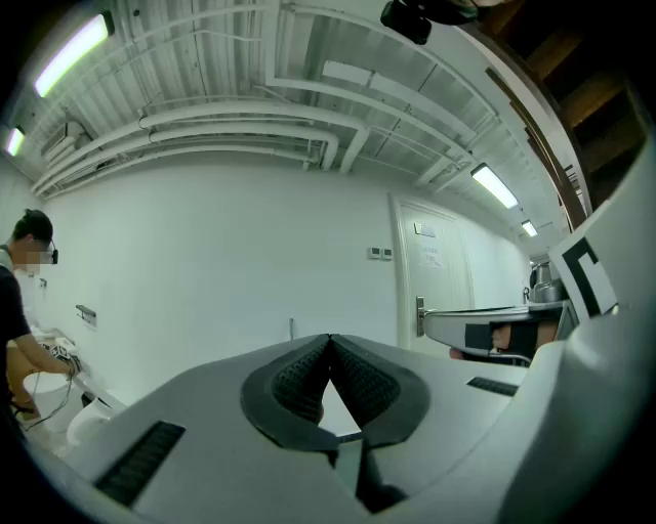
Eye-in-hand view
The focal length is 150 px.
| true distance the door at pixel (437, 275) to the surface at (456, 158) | 135 centimetres |
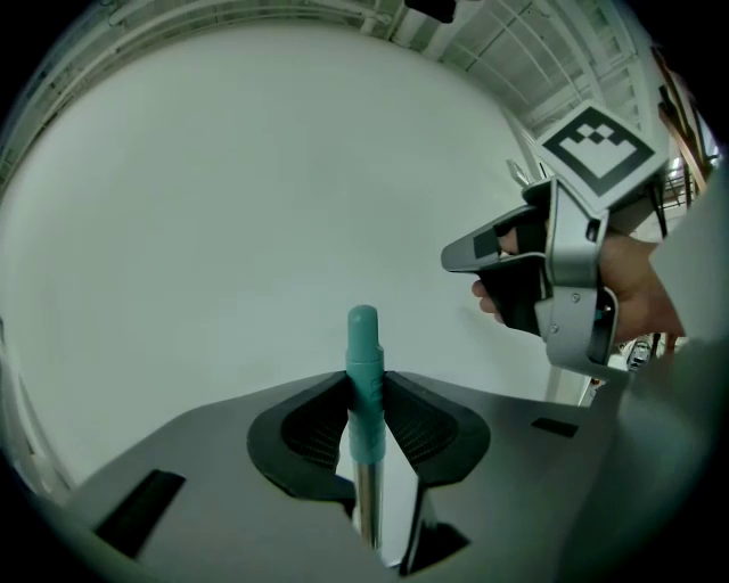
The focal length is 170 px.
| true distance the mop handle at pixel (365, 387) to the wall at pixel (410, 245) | 21 centimetres |
